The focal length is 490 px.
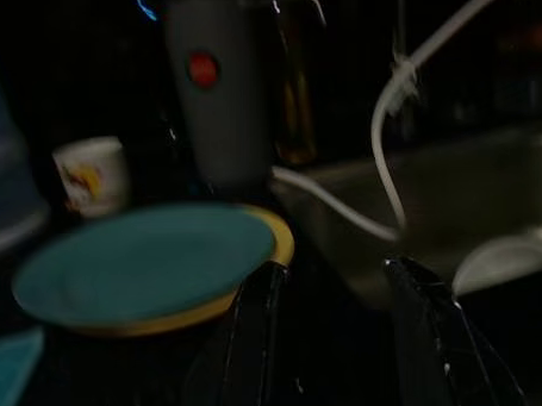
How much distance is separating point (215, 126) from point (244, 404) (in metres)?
0.557

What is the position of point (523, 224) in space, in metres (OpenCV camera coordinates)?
(0.405, 0.033, 0.754)

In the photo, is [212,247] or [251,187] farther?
[251,187]

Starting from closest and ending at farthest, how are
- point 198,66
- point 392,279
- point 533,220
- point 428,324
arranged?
point 428,324 < point 392,279 < point 198,66 < point 533,220

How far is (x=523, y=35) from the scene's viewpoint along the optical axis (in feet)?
2.361

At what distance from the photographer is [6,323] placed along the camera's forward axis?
0.400 metres

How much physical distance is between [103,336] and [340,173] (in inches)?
16.26

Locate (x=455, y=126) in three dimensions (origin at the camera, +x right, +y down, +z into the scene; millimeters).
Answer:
(291, -122, 753)

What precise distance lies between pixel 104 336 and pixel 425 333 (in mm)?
320

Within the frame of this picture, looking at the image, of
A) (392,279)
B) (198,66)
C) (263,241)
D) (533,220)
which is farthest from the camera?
(533,220)

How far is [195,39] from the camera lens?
0.571 meters

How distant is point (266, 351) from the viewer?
0.077 metres

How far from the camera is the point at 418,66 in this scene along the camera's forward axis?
0.645 metres

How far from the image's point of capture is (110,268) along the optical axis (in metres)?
0.431

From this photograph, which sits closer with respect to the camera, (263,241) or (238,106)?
(263,241)

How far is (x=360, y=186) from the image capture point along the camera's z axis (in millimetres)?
678

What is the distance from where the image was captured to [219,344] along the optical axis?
0.079 m

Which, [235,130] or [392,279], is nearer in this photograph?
[392,279]

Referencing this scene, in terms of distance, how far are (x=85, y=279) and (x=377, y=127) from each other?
350 mm

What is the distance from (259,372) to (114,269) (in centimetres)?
38.0

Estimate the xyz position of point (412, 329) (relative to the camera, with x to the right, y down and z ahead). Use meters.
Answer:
(0.026, 0.023, 0.087)

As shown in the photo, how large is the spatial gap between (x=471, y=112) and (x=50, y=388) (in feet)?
2.285

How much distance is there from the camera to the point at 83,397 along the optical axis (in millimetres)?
296
